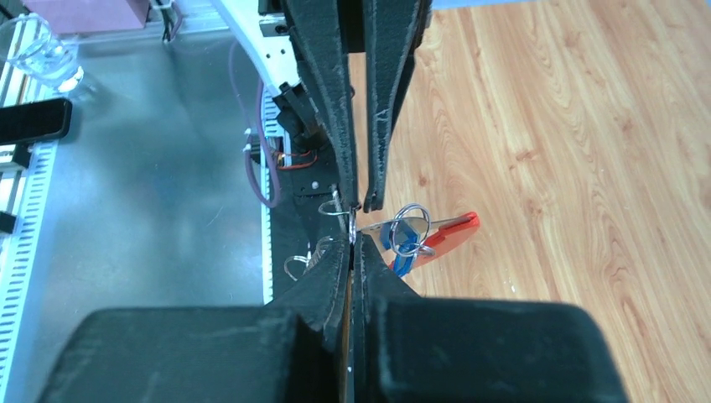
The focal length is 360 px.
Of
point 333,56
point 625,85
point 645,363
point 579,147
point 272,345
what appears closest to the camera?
point 272,345

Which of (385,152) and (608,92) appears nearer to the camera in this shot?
(385,152)

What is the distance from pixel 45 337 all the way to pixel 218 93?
0.436 meters

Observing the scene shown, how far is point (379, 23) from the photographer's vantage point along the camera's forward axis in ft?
0.379

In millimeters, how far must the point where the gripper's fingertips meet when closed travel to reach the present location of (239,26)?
347

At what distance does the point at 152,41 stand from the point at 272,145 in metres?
0.335

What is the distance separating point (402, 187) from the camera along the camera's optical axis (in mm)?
551

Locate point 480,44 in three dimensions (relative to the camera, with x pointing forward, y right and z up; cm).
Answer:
(64.4, 23.2, 27.9)

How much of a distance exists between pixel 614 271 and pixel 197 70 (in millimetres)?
739

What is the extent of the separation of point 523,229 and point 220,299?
443 mm

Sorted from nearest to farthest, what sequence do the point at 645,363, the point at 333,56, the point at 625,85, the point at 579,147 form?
1. the point at 333,56
2. the point at 645,363
3. the point at 579,147
4. the point at 625,85

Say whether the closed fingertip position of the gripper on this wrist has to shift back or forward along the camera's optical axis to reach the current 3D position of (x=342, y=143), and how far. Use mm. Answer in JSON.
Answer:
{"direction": "back", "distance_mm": 20}

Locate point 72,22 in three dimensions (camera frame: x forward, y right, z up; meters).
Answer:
(0.647, -0.508, 0.321)

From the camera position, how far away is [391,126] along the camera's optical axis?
0.426ft

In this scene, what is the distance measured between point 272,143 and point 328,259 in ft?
1.619

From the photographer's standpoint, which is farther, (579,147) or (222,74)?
(222,74)

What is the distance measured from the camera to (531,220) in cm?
52.7

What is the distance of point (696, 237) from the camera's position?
51.3 centimetres

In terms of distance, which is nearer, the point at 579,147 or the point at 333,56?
the point at 333,56

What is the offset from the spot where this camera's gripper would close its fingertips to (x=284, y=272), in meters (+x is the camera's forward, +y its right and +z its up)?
(0.356, -0.088, -0.084)

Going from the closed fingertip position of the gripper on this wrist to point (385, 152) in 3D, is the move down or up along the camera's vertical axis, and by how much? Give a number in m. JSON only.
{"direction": "up", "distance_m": 0.035}

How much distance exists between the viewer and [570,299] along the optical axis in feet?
1.592

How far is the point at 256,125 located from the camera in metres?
0.595

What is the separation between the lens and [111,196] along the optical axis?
55.8 cm

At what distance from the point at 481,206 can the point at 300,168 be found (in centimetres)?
28.0

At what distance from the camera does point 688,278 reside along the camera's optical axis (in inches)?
19.41

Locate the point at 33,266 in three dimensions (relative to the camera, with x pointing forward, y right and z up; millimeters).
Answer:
(521, -466, -98)
